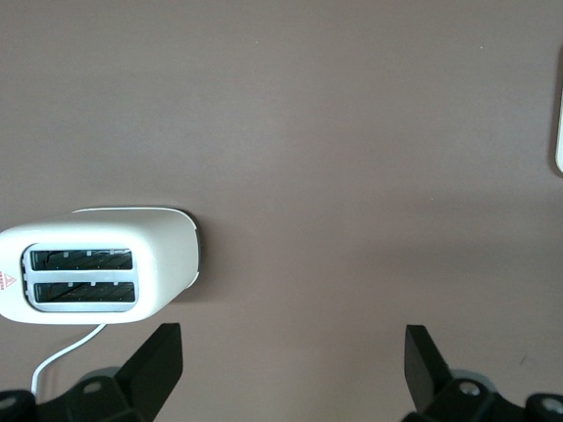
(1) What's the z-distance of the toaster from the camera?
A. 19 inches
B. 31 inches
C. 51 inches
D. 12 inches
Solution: A
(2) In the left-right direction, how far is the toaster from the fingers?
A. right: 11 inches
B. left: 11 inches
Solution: B
